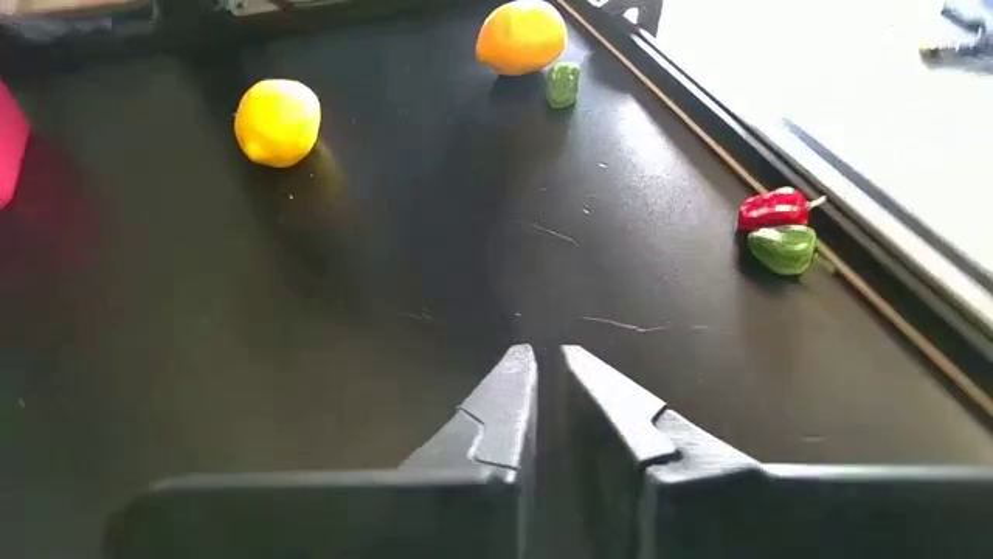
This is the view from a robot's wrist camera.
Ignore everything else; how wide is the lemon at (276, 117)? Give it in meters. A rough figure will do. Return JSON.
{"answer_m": 0.05}
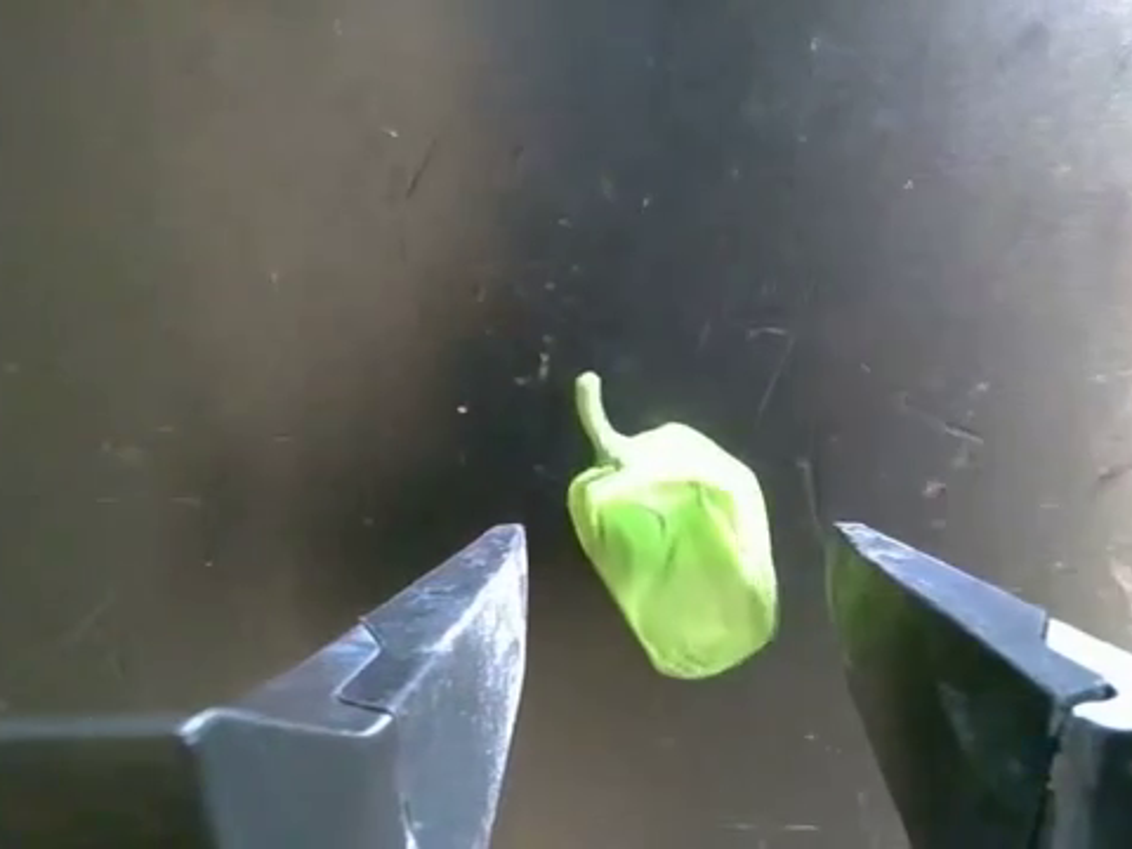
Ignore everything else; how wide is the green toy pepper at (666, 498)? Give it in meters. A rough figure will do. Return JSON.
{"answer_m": 0.03}
